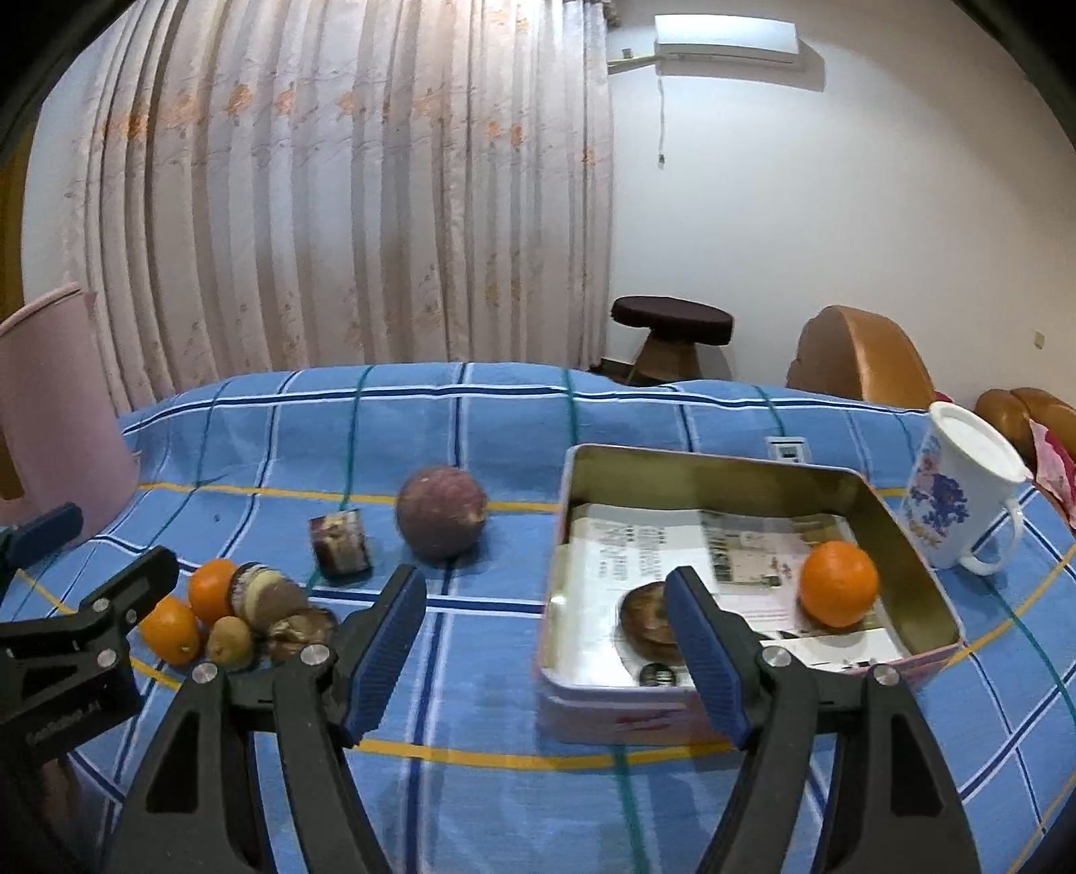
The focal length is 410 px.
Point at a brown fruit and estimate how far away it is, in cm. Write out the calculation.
Location: (442, 502)
Endpoints: (441, 465), (441, 559)
Size in pixels = 559 - 465 = 94 px
Actual size: about 5.0 cm
Depth = focal length * actual size / size in pixels = 410 * 5.0 / 94 = 21.8 cm
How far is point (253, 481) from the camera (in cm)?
25.6
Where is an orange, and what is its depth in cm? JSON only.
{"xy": [838, 577], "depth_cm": 16.0}
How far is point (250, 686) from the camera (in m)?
0.060
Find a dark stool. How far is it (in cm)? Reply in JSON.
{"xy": [678, 326], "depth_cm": 172.9}
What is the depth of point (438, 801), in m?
0.108
